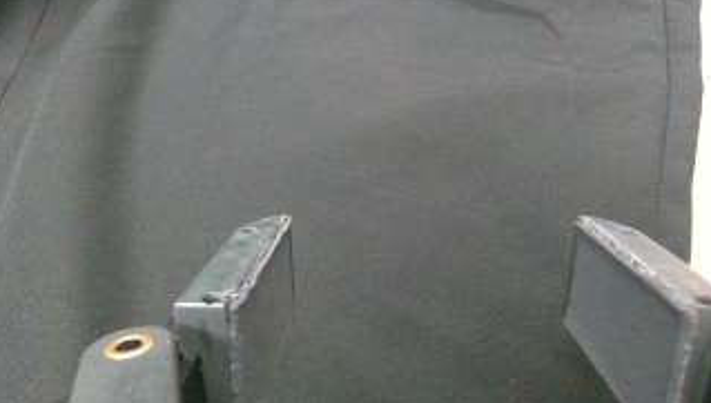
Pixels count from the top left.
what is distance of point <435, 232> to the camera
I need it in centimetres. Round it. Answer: 15 cm
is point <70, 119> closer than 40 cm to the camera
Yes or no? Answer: yes
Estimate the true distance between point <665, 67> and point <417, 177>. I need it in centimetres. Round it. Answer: 10 cm
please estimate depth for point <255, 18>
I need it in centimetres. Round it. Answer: 22 cm
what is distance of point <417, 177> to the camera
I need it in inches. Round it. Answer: 6 in
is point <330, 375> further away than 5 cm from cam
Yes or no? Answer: yes
